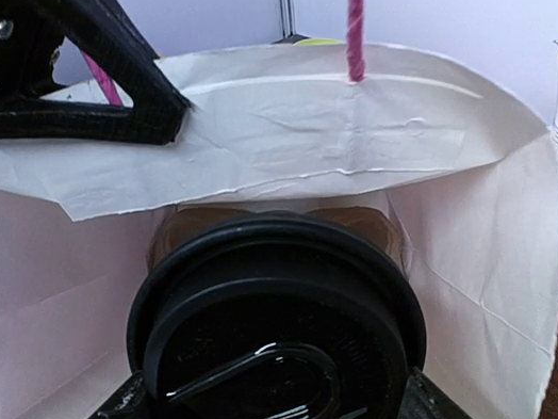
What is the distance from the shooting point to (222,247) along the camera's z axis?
3.48 inches

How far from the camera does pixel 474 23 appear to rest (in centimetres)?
51.7

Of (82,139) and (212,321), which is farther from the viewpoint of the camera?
(82,139)

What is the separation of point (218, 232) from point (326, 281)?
0.029 metres

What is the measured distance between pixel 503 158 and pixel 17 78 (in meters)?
0.160

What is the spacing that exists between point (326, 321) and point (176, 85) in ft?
0.255

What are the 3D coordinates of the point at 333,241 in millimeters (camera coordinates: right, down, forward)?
(13, 8, 87)

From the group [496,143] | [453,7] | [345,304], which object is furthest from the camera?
[453,7]

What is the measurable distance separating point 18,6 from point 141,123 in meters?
0.052

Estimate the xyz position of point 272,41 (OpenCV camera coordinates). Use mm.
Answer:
(-17, -445, 887)

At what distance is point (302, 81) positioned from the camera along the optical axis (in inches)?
3.72

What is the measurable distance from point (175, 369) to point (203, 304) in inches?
0.84

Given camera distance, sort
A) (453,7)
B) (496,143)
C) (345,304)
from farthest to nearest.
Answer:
1. (453,7)
2. (496,143)
3. (345,304)

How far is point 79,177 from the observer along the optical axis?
0.116 m

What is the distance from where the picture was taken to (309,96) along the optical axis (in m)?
0.097

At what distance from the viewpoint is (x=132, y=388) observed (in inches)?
2.98

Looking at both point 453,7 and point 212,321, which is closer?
point 212,321

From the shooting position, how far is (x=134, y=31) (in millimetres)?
97

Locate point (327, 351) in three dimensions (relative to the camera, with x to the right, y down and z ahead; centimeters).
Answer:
(1.1, 3.3, 8.0)

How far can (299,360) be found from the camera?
3.16 inches

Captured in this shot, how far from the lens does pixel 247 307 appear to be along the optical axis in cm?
7.8

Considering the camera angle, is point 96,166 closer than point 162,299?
No

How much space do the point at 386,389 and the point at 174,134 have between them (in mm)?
93
